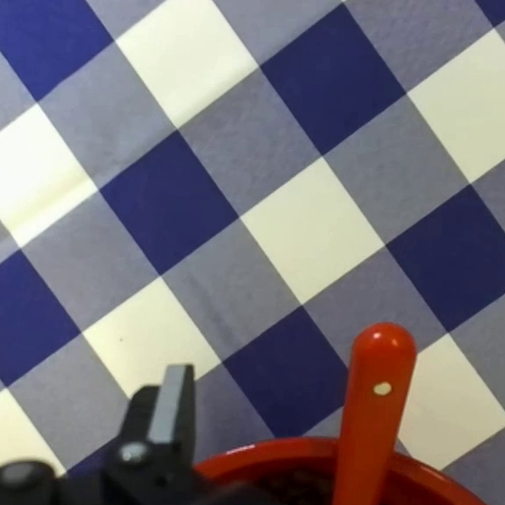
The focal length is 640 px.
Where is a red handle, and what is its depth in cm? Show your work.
Position in the image: (383, 348)
Edges: (341, 428), (397, 436)
Apparent size = √((397 - 341)² + (436 - 428)²) = 57 px
True size ≈ 1.6 cm
Distance = focal length × true size / apparent size = 640 × 1.6 / 57 = 18.0 cm
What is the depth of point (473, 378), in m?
0.256
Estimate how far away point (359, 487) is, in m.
0.193
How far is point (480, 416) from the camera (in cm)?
25.7
